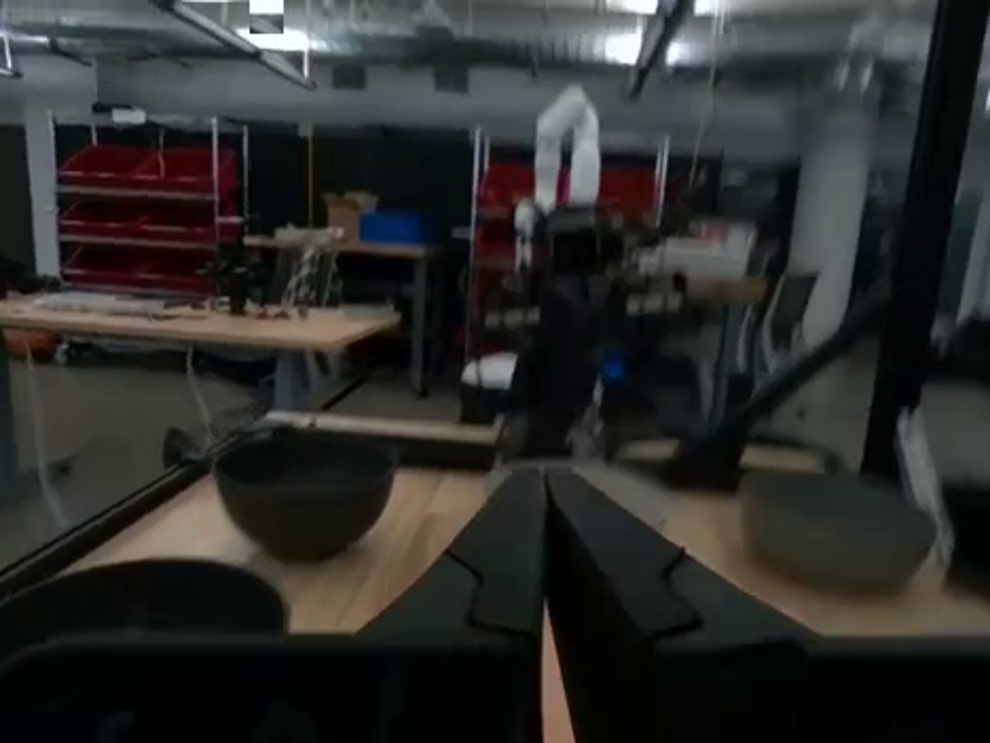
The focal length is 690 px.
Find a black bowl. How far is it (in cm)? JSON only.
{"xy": [282, 511], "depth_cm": 51.2}
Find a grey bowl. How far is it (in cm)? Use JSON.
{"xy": [851, 509], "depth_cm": 65.7}
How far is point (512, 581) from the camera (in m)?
0.07
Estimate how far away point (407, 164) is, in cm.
511.0
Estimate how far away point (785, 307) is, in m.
4.79
